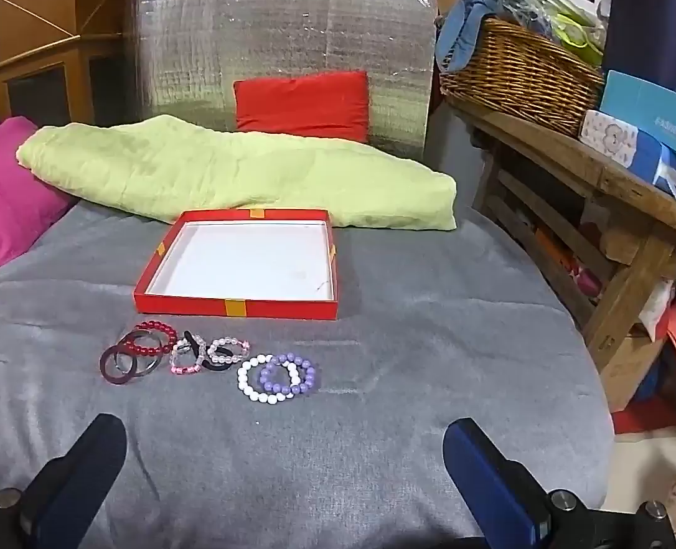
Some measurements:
### Has the point at <554, 307> got more than 20 centimeters of space between it and the camera? True or false?
True.

### What's the z-distance of the point at <427, 93> from the camera? [cm]
Around 110.0 centimeters.

### Camera distance of the point at <314, 208>? [cm]
Around 69.6 centimeters.

### Please tell me the depth of the point at <576, 221> as seen from the camera. [cm]
Around 87.2 centimeters.

